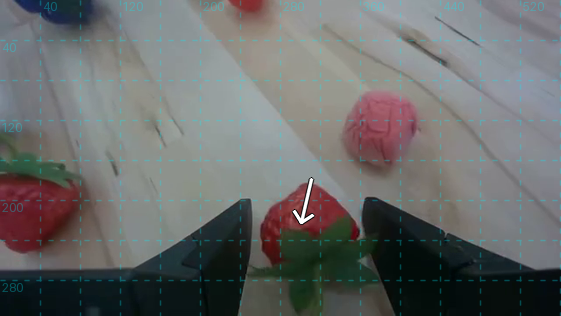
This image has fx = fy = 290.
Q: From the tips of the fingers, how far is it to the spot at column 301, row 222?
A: 2.0 cm
